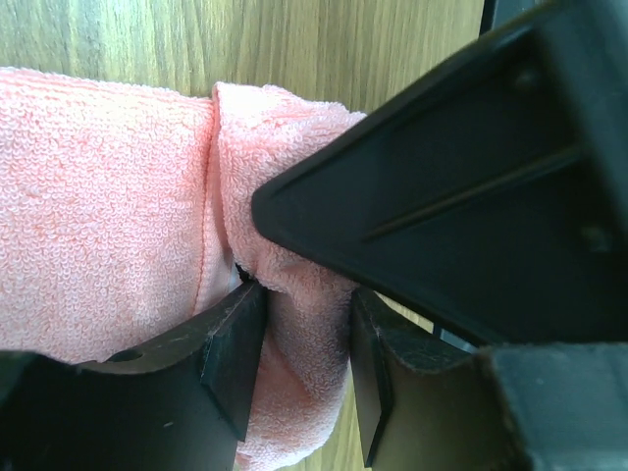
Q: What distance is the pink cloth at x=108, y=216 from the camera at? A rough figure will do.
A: 4in
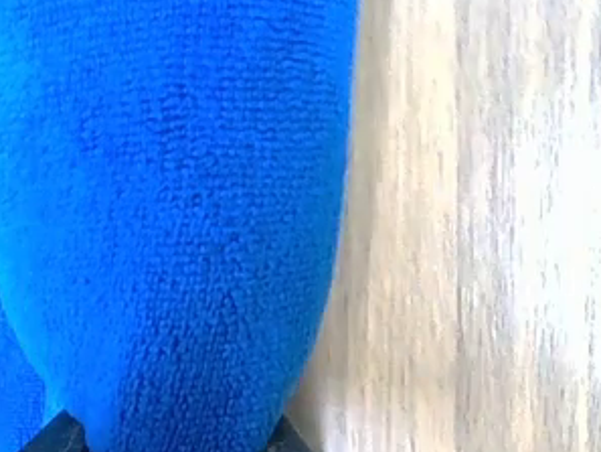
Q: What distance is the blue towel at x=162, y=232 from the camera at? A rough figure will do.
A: 4in
